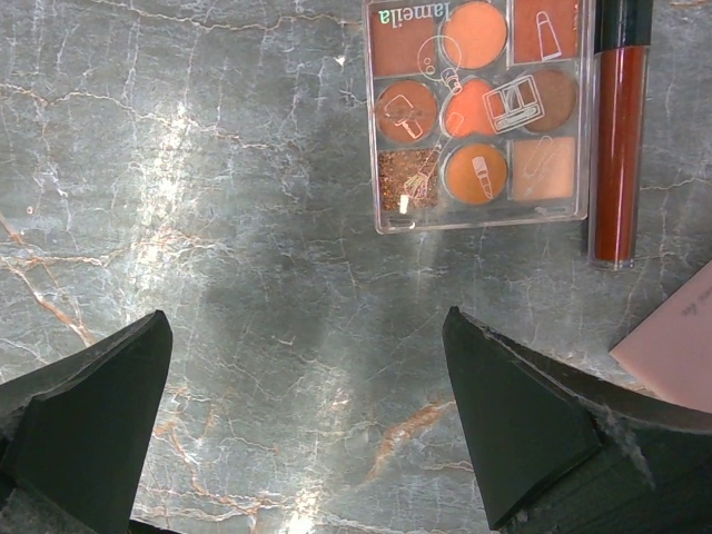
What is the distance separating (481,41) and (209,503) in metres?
0.194

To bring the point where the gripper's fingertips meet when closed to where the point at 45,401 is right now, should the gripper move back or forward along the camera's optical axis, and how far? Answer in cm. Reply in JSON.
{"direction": "back", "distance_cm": 7.3}

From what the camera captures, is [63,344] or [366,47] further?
[63,344]

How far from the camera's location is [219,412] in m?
0.179

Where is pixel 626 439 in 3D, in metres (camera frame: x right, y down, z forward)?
(0.036, 0.023, 0.068)

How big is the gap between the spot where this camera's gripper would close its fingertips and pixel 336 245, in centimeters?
3.1

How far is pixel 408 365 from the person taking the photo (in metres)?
0.176

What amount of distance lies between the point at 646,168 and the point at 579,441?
11.7cm

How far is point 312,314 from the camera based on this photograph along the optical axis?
6.74 inches

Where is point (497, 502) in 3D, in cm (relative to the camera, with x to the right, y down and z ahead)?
(3.2, 5.3, 11.2)

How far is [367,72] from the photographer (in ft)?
0.499

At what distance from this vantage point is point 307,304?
17.0 cm

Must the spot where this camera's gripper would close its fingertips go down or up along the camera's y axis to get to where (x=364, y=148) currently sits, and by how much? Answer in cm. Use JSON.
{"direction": "up", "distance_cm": 5.6}

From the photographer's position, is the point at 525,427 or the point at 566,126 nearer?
the point at 525,427

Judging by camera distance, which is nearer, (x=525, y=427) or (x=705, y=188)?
(x=525, y=427)

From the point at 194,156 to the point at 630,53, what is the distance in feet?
0.443

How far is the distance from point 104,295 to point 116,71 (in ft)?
0.256

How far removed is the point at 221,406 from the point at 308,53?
0.129 metres

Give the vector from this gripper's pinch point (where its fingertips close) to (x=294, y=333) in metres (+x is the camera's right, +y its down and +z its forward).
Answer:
(-0.007, 0.007, 0.024)

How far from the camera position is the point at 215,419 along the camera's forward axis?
18.0 centimetres

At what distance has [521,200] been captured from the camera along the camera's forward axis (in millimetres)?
159

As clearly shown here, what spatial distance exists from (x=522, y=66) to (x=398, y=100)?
0.037 meters

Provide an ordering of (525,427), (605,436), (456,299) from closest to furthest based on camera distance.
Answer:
1. (605,436)
2. (525,427)
3. (456,299)

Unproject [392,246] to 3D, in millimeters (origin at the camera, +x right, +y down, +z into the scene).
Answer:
(12, -7, 166)

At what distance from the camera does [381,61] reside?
150 millimetres

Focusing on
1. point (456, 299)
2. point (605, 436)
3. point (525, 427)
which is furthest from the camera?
point (456, 299)

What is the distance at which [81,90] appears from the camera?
0.499 feet
